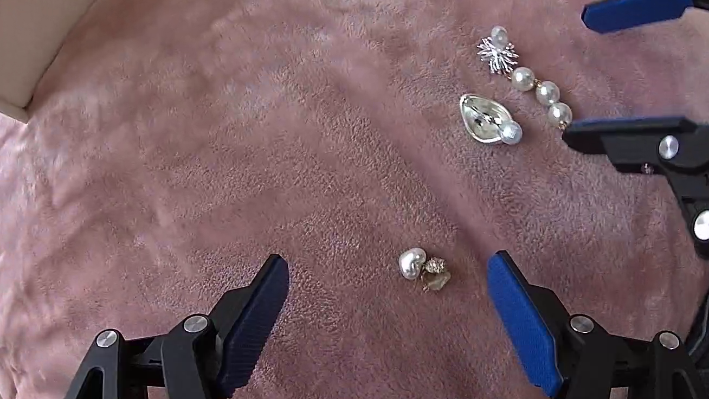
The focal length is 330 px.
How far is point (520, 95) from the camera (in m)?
0.14
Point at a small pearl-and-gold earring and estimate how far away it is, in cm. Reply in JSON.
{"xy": [422, 270], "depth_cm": 13.5}
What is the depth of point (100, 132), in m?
0.14
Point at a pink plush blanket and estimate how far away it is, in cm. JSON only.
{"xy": [284, 69], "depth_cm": 15.1}
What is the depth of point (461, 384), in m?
0.13
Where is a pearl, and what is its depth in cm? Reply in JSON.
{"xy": [484, 118], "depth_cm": 13.4}
